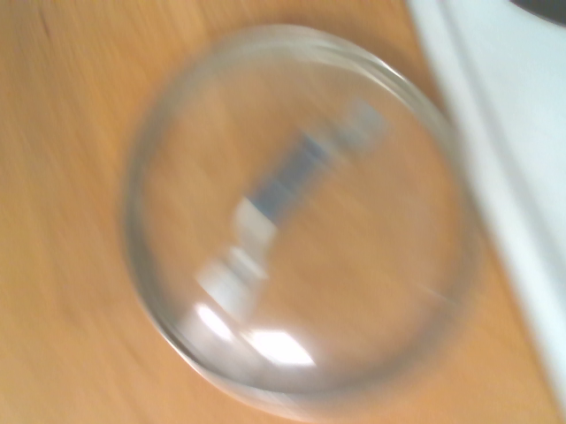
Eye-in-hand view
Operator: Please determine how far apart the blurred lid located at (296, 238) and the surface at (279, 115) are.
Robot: 73 mm
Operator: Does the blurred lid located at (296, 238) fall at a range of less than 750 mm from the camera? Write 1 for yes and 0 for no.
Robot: 1
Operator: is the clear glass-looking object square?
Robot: no, it's round
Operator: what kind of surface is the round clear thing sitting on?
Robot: it's on a light brown surface that looks like wood.
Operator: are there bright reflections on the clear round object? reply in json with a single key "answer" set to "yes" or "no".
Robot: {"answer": "yes"}
